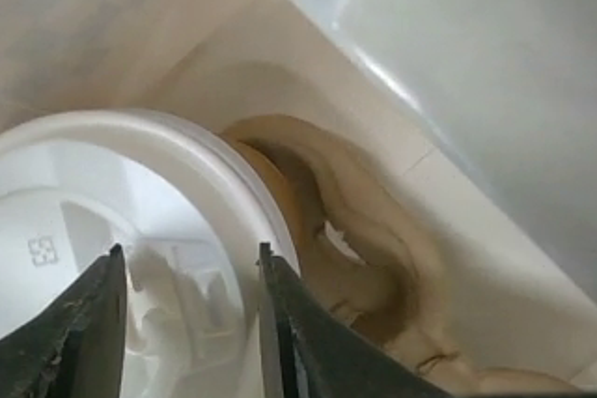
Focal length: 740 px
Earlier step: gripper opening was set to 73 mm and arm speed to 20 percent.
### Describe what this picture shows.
Two dark gripper fingers are over a round white lid, with a tan, curved molded holder beside it on a pale surface.

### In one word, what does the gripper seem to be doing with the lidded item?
Grasping

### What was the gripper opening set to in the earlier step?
73 mm

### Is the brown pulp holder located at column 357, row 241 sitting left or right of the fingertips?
Right.

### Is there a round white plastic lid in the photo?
Yes, there is a round white plastic lid in view.

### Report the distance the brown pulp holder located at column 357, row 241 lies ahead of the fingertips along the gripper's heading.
5.8 centimeters.

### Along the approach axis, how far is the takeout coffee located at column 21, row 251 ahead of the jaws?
1.1 centimeters.

